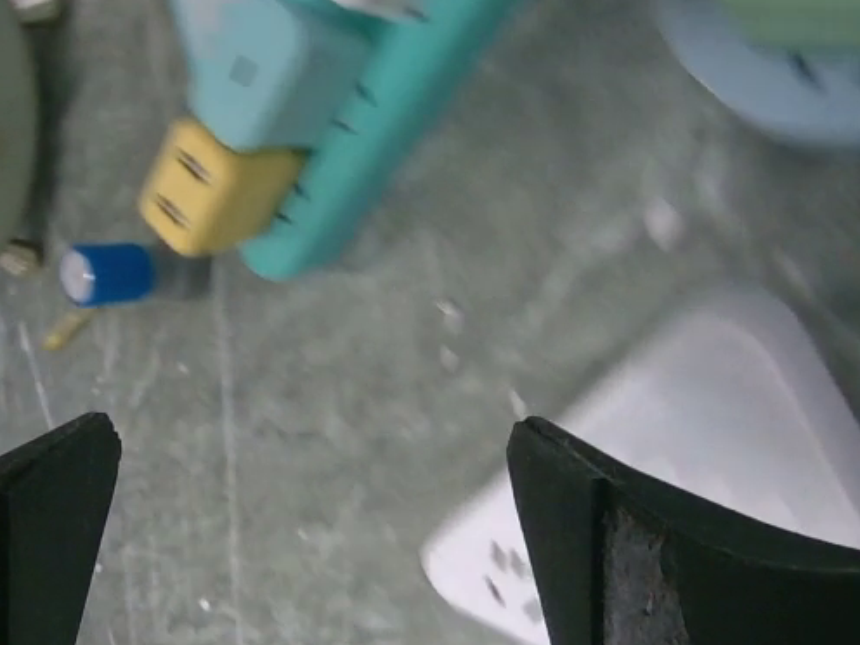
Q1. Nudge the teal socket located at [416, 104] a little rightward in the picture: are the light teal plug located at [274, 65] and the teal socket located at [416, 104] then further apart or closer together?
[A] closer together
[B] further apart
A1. [B]

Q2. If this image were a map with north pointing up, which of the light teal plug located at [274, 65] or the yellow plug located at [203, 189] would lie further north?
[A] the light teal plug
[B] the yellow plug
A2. [A]

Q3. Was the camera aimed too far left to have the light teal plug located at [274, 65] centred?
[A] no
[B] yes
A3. [A]

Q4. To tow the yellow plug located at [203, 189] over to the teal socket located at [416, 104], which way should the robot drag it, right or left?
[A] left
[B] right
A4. [B]

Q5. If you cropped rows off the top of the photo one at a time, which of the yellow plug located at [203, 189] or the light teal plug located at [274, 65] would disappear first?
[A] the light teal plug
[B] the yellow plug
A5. [A]

